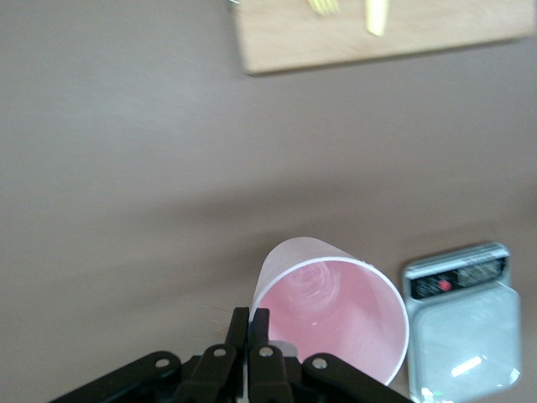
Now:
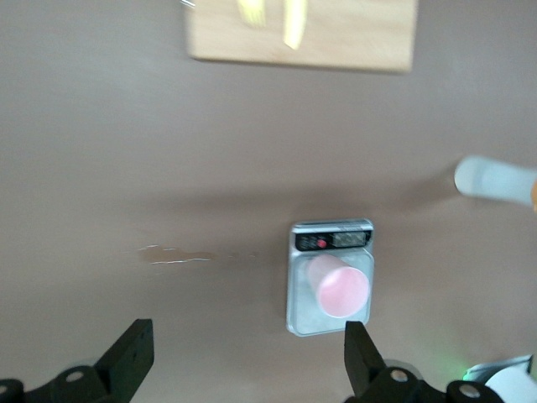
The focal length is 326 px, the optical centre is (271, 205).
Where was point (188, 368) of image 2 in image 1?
out of view
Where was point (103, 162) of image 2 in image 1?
[153, 231]
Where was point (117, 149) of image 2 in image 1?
[168, 212]
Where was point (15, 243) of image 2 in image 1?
[60, 352]
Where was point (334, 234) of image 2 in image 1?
[459, 271]
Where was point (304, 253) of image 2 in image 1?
[425, 301]
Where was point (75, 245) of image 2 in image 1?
[133, 342]
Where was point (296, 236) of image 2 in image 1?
[411, 282]
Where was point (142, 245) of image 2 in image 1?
[216, 327]
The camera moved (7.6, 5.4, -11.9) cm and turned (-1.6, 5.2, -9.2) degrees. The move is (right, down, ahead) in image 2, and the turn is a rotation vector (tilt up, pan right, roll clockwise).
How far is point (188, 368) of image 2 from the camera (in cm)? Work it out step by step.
In image 1: out of view, so can't triangulate
Depth ≈ 55.3 cm
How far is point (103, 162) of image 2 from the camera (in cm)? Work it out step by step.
In image 1: (153, 231)
Lens distortion: small
Without the rotation = (153, 231) rotated by (1.6, -5.2, 9.2) degrees = (117, 200)
Shift in y = 200 - 162 = 38 px
Pixels from centre = 200 - 205 = -5 px
Depth = (focal length × move down - pixels from centre × move ahead) / shift = (326 × 5.4 - (-5) × (-11.9)) / 38 = (1760.4 - 59.5) / 38 = 1700.9 / 38 = 44.8 cm
